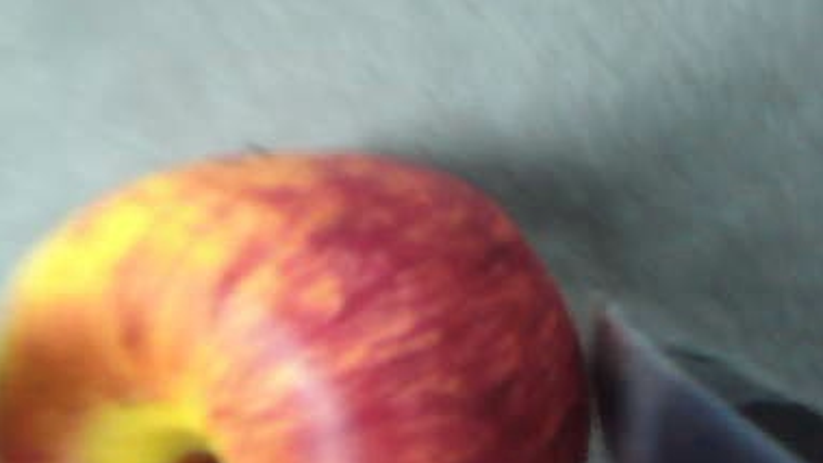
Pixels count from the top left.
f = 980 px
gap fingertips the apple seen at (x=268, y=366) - 39 mm
